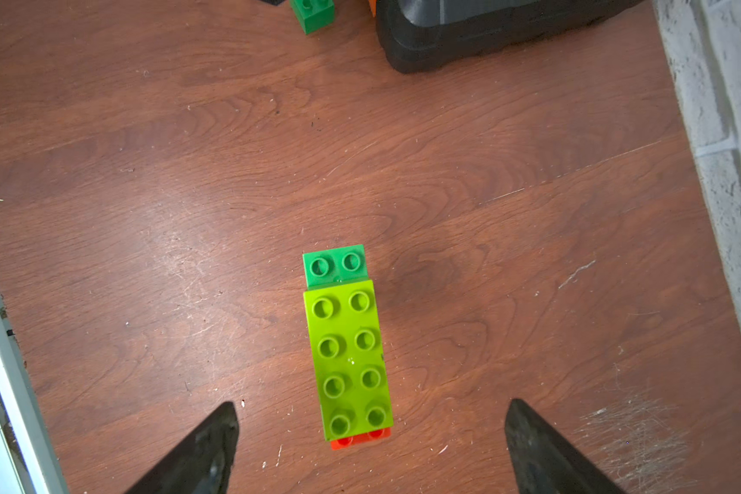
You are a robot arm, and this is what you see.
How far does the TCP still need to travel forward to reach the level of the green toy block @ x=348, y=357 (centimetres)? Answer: 3.4
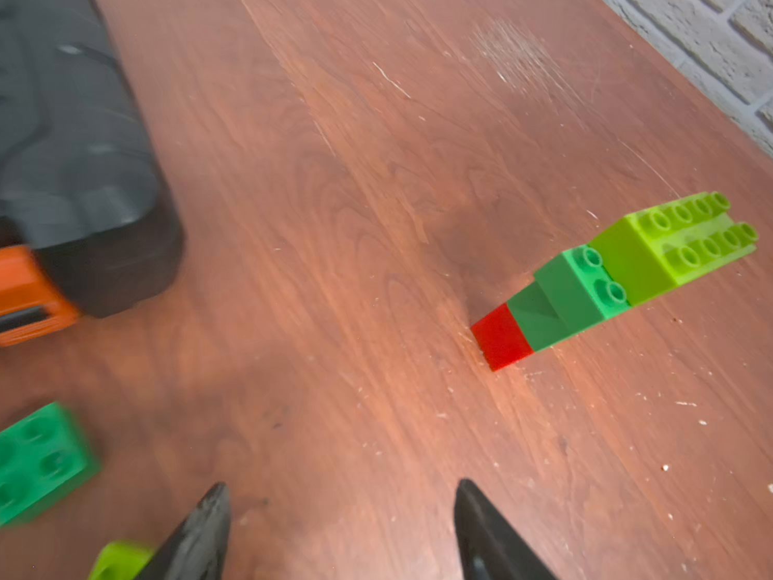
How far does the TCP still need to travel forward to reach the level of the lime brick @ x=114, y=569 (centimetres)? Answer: 1.3
